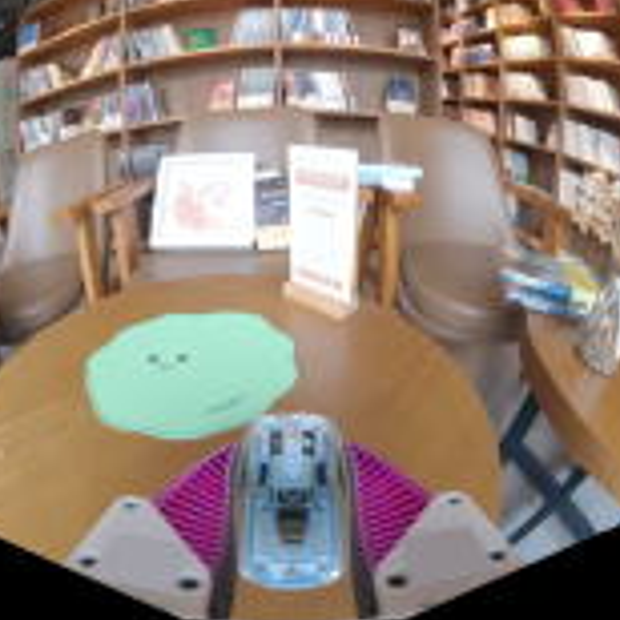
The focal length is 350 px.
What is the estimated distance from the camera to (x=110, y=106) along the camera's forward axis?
1.593m

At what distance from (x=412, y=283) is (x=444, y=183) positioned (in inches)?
17.91

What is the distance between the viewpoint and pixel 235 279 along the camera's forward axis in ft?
1.874

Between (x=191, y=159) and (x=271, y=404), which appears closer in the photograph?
(x=271, y=404)

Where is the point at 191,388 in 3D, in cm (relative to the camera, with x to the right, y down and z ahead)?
(-12.4, 8.2, 34.9)

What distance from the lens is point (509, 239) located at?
1071mm

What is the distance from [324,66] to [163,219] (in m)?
1.540

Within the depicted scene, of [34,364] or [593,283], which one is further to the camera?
[593,283]

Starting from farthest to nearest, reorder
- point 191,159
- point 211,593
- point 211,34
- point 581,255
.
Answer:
point 581,255 → point 211,34 → point 191,159 → point 211,593

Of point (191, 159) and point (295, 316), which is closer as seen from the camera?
point (295, 316)

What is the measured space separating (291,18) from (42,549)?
2.139 metres

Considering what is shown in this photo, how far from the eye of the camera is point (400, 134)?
99.9 centimetres

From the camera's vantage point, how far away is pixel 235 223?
38.03 inches

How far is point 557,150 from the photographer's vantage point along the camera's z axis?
1.800 m

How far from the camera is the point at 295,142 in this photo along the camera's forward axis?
3.333ft

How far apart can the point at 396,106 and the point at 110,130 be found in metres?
1.703

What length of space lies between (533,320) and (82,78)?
7.807 ft

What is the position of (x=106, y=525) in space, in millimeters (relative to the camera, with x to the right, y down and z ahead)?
(-59, 64, 76)

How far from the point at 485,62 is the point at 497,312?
10.490 ft

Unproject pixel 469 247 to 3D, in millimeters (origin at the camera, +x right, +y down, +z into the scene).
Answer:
(505, -197, 1027)

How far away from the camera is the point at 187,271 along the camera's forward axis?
32.74 inches

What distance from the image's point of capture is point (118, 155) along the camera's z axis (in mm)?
1749

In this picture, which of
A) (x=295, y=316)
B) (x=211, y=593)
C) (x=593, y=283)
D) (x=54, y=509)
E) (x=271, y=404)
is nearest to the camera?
(x=211, y=593)
